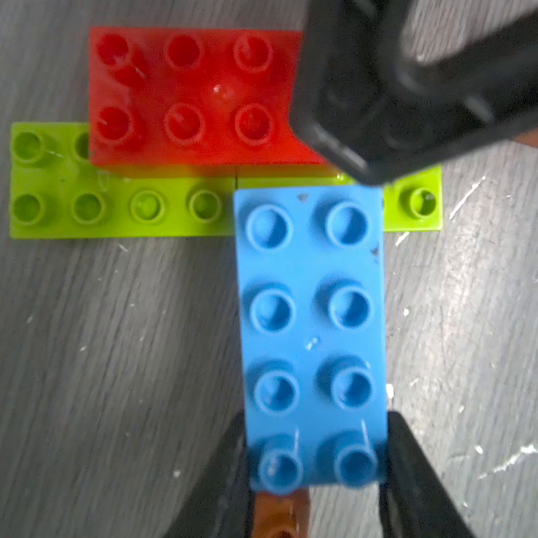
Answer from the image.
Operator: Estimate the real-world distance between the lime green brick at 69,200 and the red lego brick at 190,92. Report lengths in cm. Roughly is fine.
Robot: 5
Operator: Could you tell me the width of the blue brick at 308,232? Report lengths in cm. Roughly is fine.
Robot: 3
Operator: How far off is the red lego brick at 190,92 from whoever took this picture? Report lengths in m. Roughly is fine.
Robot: 0.09
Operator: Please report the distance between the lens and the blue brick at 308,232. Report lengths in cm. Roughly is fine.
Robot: 8
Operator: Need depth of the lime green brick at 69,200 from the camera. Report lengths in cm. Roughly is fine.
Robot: 10
